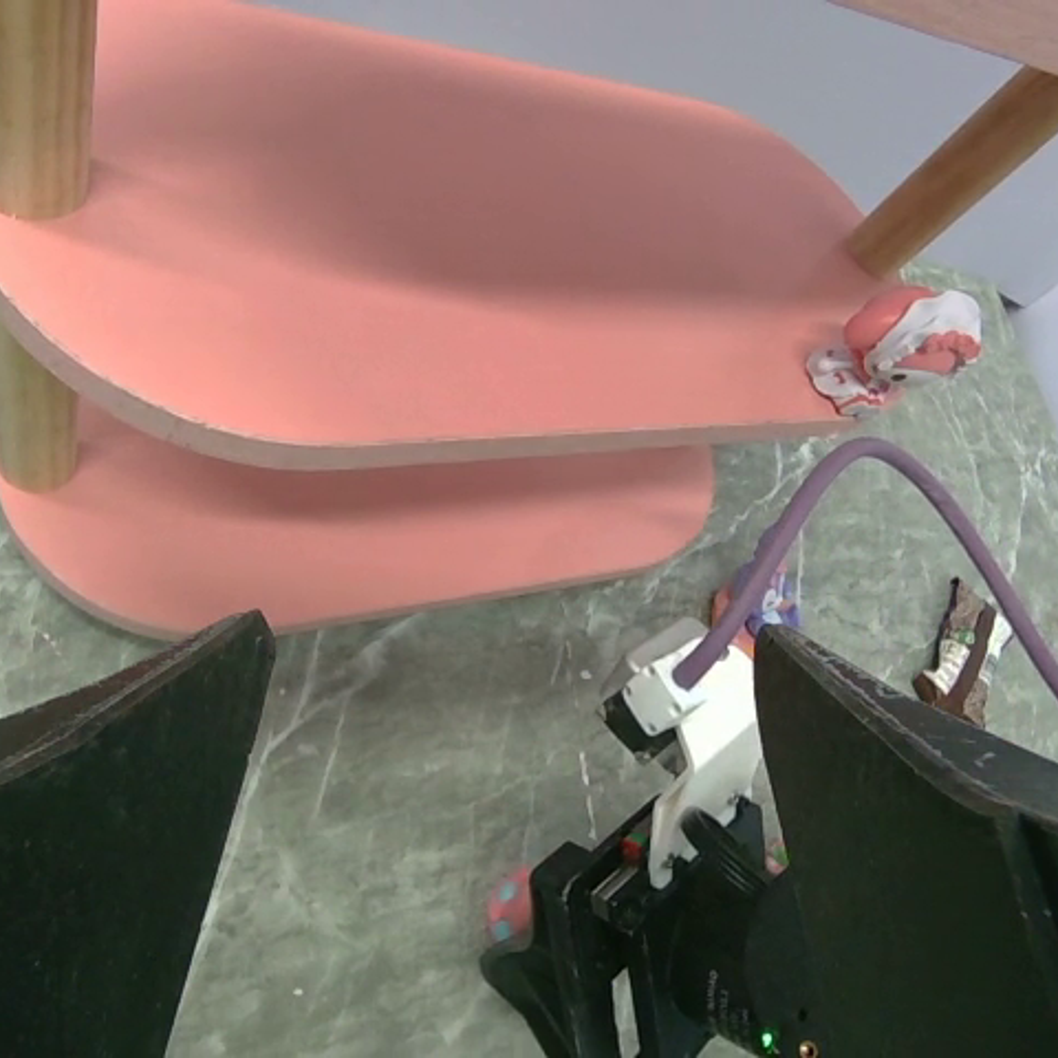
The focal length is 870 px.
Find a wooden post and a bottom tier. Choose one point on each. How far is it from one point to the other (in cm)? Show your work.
Wooden post: at (1037, 100), depth ≈ 33.9 cm
Bottom tier: at (164, 538), depth ≈ 37.7 cm
Offset across the image ≈ 40.2 cm
Depth offset = 37.7 − 33.9 = 3.8 cm
Distance = √(offset across the image² + depth offset²) = √(40.2² + 3.8²) = 40.4 cm
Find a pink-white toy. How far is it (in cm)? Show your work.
Position in the image: (913, 336)
Opposite edges: (814, 384), (976, 305)
Span in the image = √((976 − 814)² + (384 − 305)²) = 180 px
True span ≈ 6.6 cm
Distance = focal length × true span / span in the image = 870 × 6.6 / 180 = 31.9 cm
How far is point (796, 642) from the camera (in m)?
0.128
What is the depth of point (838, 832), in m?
0.106
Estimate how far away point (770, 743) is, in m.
0.137
